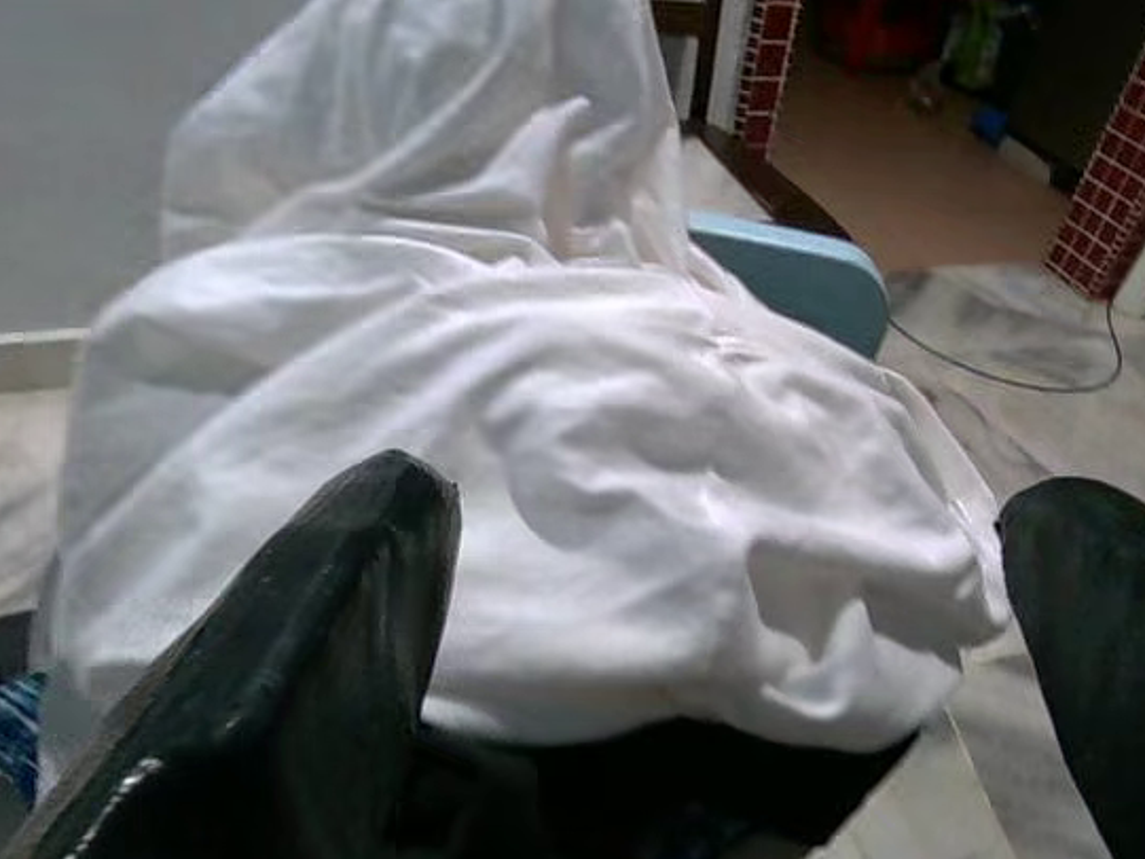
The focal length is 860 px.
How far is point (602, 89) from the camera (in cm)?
30.2
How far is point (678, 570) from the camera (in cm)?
22.5
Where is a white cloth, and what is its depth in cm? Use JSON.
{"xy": [434, 254], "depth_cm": 27.2}
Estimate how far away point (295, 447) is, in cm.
22.8
